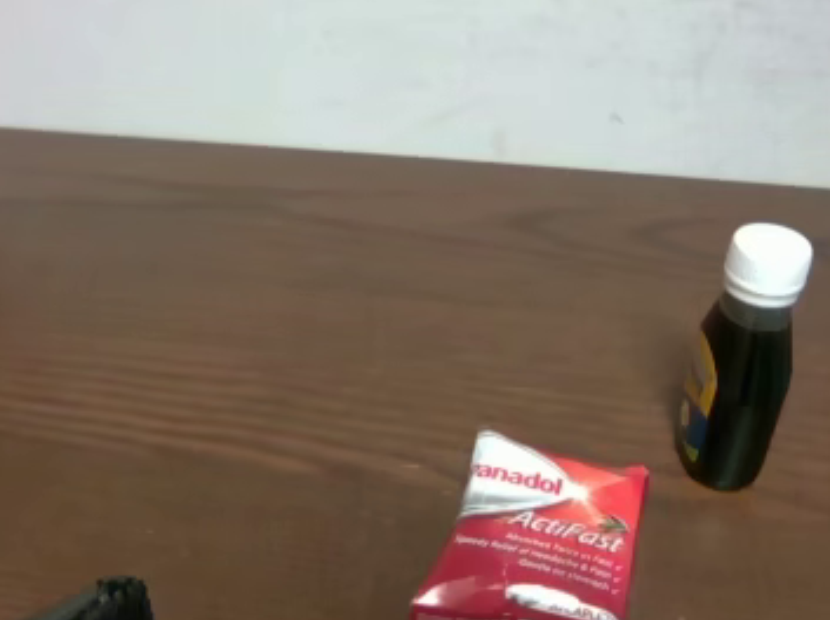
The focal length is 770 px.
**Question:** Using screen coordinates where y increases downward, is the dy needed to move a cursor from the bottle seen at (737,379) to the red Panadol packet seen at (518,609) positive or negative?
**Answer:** positive

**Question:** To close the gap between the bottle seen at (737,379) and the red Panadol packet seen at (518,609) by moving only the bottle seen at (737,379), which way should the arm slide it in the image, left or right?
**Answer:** left

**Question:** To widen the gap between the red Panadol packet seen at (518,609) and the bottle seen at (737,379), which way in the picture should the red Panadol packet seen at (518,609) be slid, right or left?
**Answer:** left

